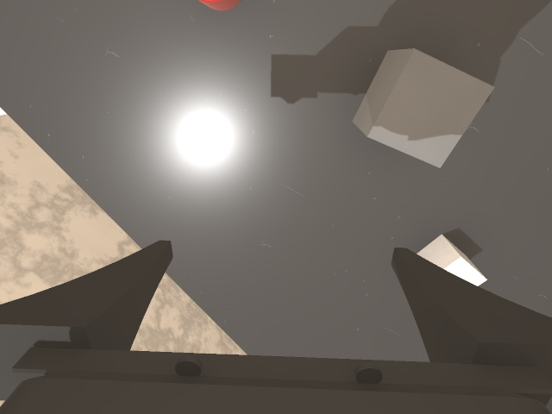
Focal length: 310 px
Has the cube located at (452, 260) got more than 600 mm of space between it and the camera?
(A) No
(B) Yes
(A) No
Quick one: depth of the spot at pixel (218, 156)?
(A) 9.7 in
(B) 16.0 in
(A) 9.7 in
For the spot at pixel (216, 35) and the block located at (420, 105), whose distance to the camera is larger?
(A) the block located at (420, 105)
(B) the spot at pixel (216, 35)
(B) the spot at pixel (216, 35)
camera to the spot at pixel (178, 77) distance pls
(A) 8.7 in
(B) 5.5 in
(A) 8.7 in
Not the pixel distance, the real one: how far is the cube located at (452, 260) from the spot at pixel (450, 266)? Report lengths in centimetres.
0.5 cm
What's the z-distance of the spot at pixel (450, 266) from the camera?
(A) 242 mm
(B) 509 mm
(A) 242 mm
